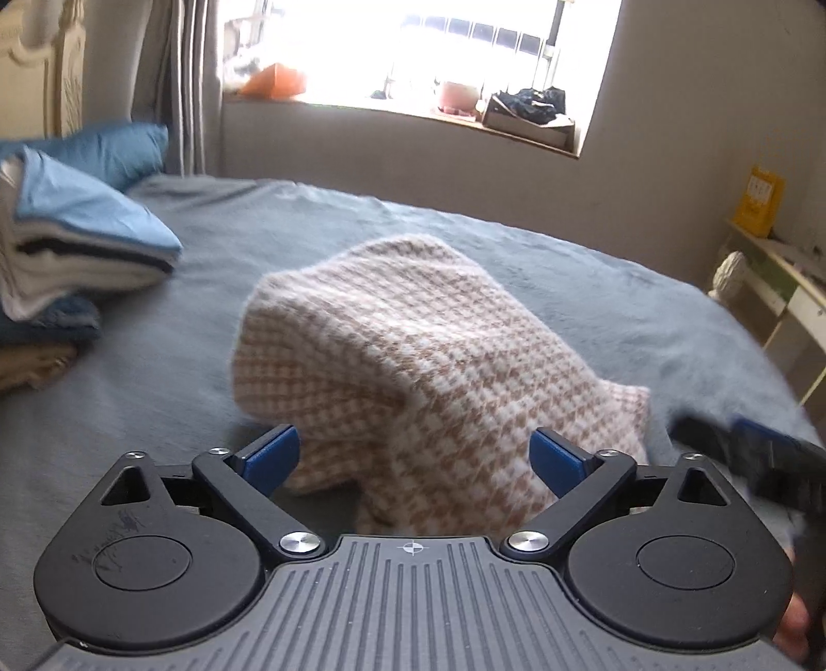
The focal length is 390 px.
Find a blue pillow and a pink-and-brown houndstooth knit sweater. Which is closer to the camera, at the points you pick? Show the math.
Blue pillow: at (113, 150), depth ≈ 59.6 cm
Pink-and-brown houndstooth knit sweater: at (403, 330), depth ≈ 22.4 cm
Compare the depths: 22.4 < 59.6
Closer to the camera: pink-and-brown houndstooth knit sweater
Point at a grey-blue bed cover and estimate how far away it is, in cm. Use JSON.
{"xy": [154, 392], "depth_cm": 30.0}
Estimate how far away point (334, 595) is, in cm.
5.3
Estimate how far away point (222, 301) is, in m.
0.419
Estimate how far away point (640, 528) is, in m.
0.064
